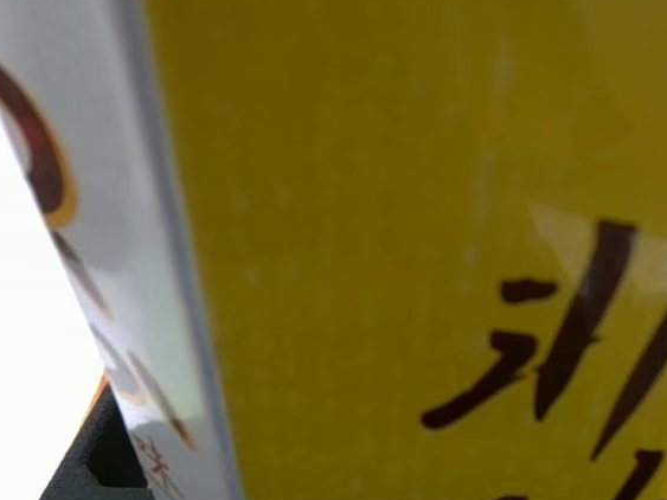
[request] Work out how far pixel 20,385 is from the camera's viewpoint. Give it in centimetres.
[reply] 41.7 cm
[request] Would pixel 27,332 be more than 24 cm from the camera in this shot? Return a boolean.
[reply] true
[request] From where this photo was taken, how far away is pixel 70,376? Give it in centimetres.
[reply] 41.7 cm
